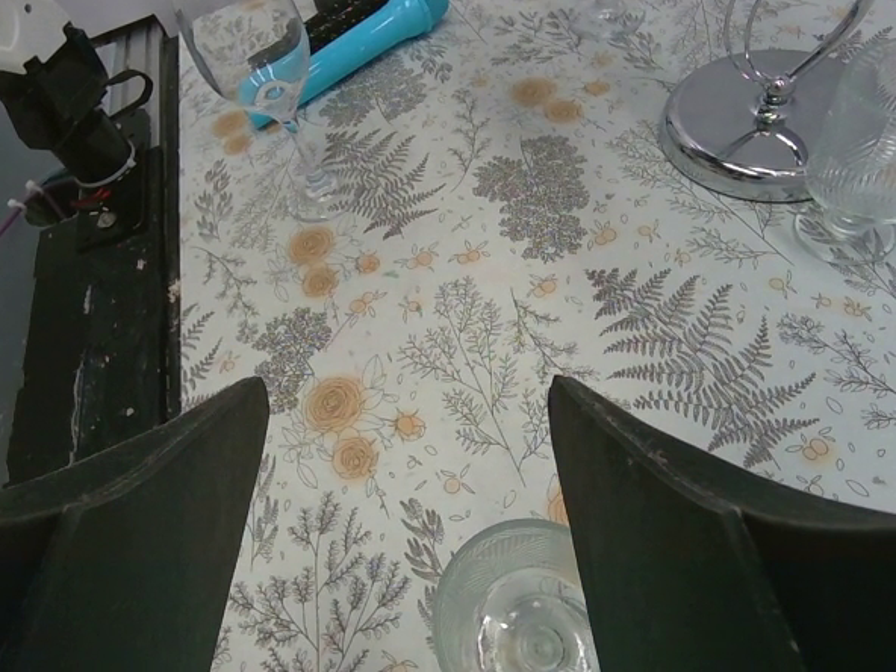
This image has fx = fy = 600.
How far away does the floral cloth at pixel [518, 244] sit from the point where this was shot (centimeters)? Tell me briefly. 43.0 centimetres.
In which lateral direction, left or right, does the floral cloth at pixel [518, 244] sit relative to the gripper? Answer in a sentence. I'd say right.
